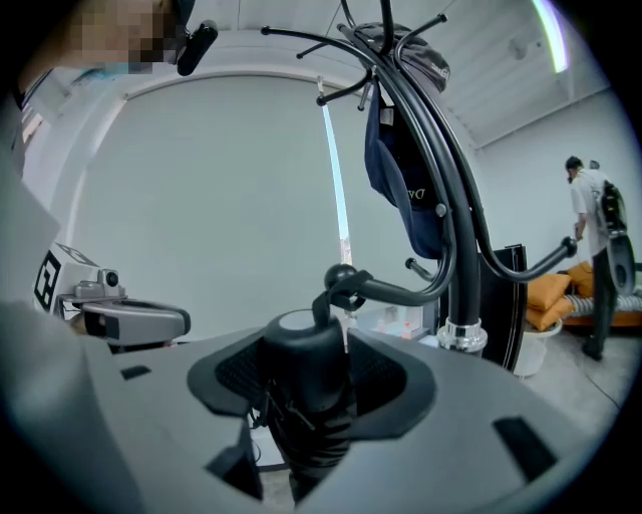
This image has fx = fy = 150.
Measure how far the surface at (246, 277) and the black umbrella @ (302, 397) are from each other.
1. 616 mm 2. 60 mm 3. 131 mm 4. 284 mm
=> 1
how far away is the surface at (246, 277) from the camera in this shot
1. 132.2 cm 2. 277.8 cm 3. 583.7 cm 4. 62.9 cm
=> 4
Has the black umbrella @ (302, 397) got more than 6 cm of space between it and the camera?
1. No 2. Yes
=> 2
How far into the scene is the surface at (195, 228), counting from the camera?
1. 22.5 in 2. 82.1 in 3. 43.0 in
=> 1
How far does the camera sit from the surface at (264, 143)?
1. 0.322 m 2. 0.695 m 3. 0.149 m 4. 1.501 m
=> 2
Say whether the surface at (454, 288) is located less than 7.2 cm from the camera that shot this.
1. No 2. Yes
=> 1
